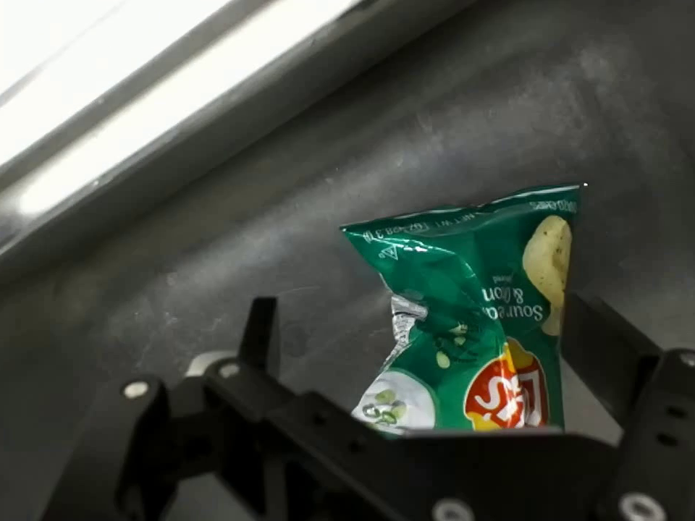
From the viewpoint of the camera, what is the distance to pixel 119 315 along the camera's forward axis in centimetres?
32.8

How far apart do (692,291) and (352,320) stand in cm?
18.4

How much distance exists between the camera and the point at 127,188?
20.8cm

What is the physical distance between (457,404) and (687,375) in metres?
0.143

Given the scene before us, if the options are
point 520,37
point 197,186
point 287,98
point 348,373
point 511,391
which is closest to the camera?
point 287,98

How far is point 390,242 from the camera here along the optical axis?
250mm

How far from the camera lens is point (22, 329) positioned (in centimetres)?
28.0

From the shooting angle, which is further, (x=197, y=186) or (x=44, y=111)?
(x=197, y=186)

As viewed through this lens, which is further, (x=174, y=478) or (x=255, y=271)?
(x=255, y=271)

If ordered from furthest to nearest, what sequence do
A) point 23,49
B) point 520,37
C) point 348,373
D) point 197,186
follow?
point 348,373 > point 197,186 > point 520,37 > point 23,49

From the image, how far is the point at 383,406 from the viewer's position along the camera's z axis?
0.807 feet

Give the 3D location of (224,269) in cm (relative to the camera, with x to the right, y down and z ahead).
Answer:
(-7.5, 0.5, 31.9)

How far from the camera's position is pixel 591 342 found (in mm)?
147

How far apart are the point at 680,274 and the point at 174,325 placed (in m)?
0.292

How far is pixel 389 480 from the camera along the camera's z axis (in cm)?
7.6

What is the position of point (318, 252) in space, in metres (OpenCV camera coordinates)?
(-0.017, -0.005, 0.311)

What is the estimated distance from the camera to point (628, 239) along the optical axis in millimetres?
289

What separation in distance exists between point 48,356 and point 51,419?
1.39 inches

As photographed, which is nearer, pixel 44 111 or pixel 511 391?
pixel 44 111

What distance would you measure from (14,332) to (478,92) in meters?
0.274

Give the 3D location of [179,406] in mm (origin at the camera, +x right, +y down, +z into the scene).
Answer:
(-36, 31, 111)

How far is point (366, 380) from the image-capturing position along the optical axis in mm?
333

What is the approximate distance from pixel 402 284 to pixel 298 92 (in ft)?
0.342
